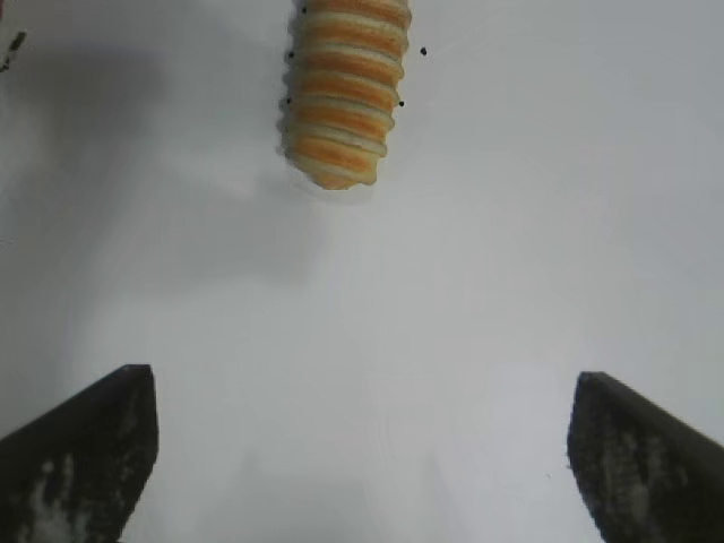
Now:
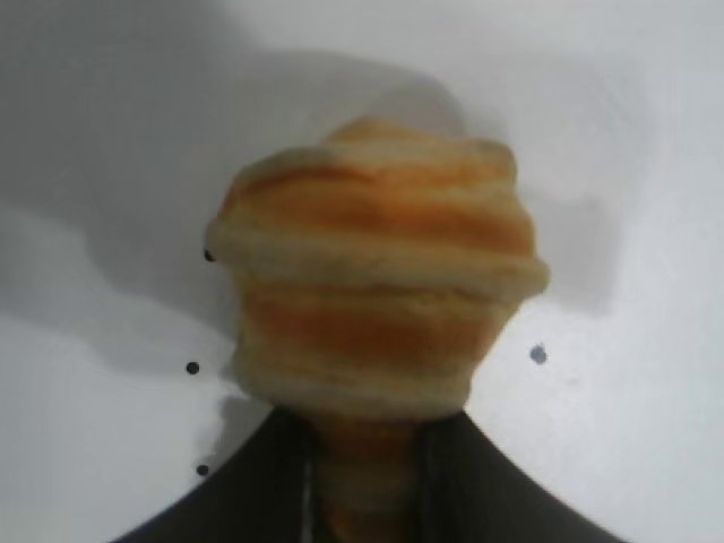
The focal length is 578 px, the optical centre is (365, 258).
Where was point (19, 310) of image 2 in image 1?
[165, 57]
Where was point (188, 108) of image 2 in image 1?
out of view
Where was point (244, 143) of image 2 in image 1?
out of view
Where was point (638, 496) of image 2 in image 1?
[511, 185]
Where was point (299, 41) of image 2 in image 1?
out of view
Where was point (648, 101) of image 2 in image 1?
out of view
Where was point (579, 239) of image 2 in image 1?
[467, 22]
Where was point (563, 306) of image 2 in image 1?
[461, 61]
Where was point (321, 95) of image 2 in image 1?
out of view
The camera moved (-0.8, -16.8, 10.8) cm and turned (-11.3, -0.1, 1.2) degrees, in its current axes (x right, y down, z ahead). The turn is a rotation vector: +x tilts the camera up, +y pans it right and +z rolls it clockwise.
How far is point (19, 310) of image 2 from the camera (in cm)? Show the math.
Match in image 1: (165, 57)
Lens distortion: small
Without the rotation = (165, 57) rotated by (11.3, 0.1, -1.2) degrees = (141, -77)
Disparity in y = -77 − 310 = -387 px
Pixels from centre = -77 − 258 = -335 px
Depth = (focal length × move down − pixels from centre × move ahead) ÷ disparity = (578 × (-16.8) − (-335) × 10.8) ÷ (-387) = (-9710.4 − (-3618)) ÷ (-387) = -6092.4 ÷ (-387) = 15.7 cm
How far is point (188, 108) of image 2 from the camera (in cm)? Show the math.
Match in image 1: out of view, so can't triangulate
Estimated depth ≈ 14.5 cm
